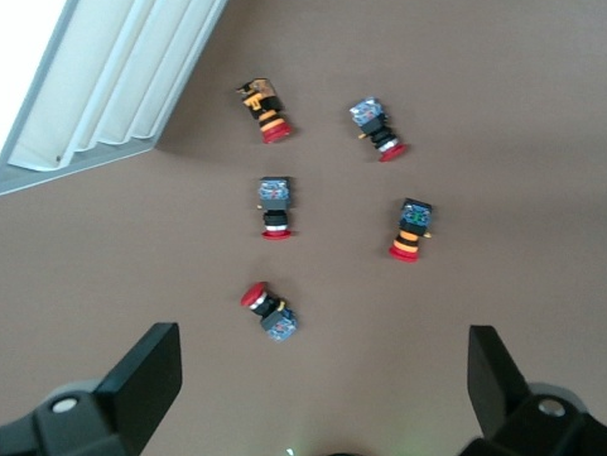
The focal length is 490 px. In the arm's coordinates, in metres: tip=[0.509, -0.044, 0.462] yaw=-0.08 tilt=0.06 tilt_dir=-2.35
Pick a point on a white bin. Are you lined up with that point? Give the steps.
White bin: at (35, 12)
Going straight down, the gripper lands at: (361, 166)
Offset right in the picture ≈ -0.213 m
Offset up in the picture ≈ 0.149 m
Picture right, in the arm's axes = (cos(yaw), sin(yaw)) = (cos(-0.08), sin(-0.08)) = (0.997, -0.080)
Picture up, in the arm's axes = (-sin(yaw), cos(yaw)) = (0.080, 0.997)
Move = offset right · picture right + offset up · picture up = -0.213 · (0.997, -0.080) + 0.149 · (0.080, 0.997) = (-0.200, 0.166) m
Goal = tip + move = (0.509, -0.044) + (-0.200, 0.166) = (0.309, 0.122) m
Length of the move = √((-0.200)² + 0.166²) = 0.260 m
Lined up (within 0.02 m)? 0.260 ≥ 0.02, so no
